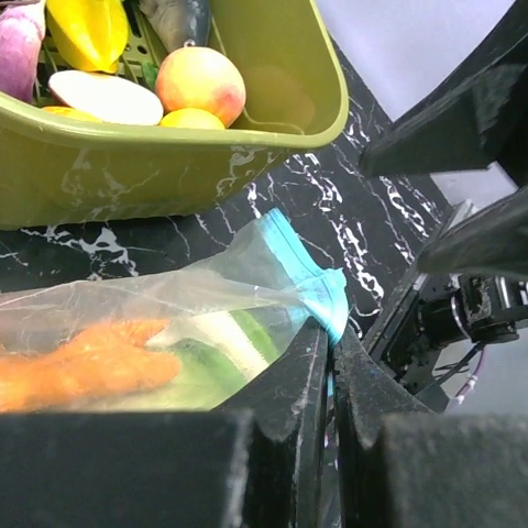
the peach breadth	7.2 cm
